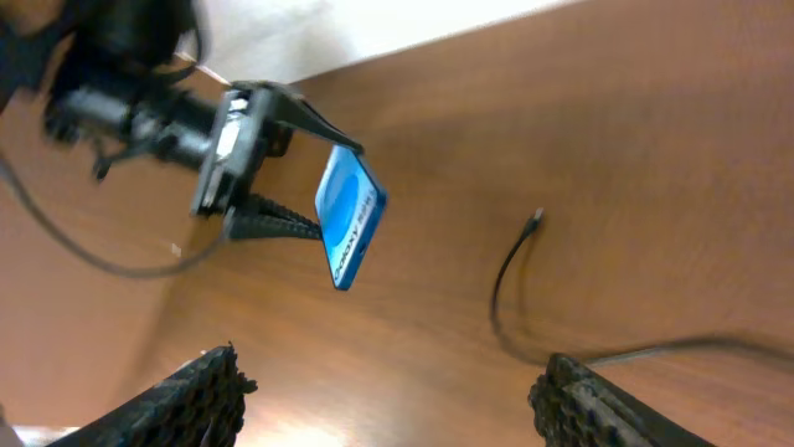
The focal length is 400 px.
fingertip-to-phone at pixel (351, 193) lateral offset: Left 3.1 centimetres
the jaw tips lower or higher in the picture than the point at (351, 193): Lower
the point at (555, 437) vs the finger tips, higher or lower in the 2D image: Lower
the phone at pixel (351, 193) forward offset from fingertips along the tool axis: 19.6 centimetres
